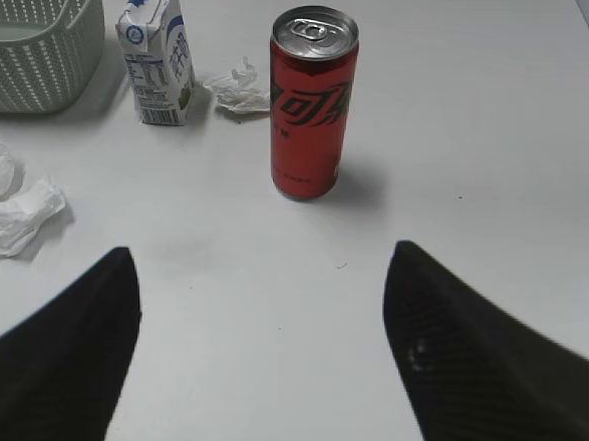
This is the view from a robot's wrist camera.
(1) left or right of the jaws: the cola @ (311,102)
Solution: Right
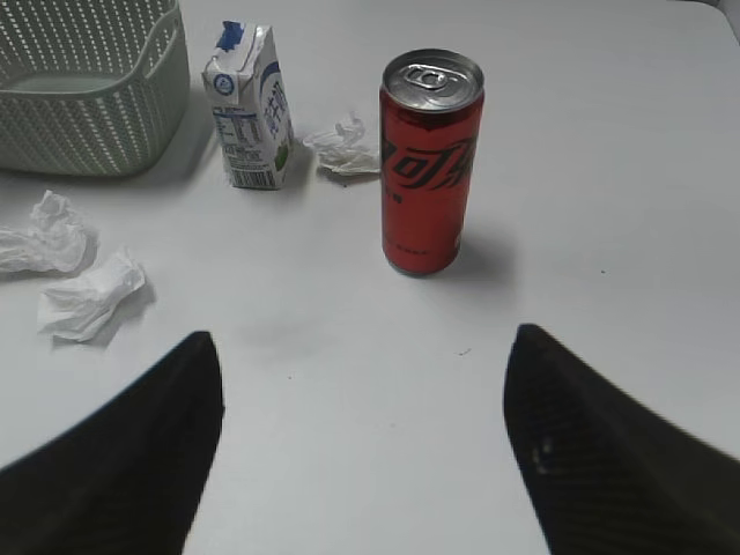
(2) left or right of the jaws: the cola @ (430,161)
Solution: Right
